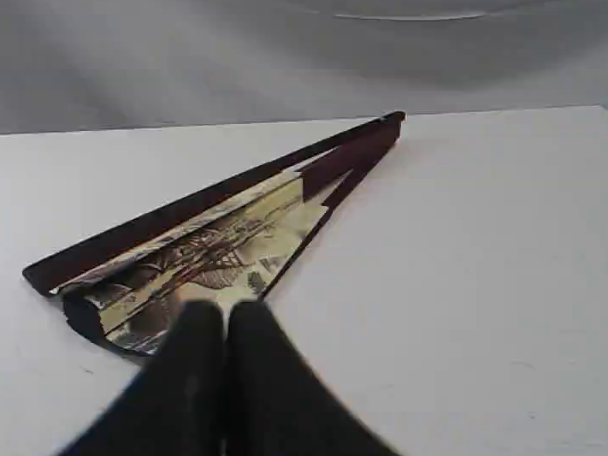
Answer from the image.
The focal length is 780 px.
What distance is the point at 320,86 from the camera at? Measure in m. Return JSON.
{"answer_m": 1.39}

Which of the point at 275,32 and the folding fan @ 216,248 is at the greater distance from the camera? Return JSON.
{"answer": "point at 275,32"}

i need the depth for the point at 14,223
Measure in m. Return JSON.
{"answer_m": 0.53}

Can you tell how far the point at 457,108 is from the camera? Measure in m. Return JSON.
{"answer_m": 1.44}

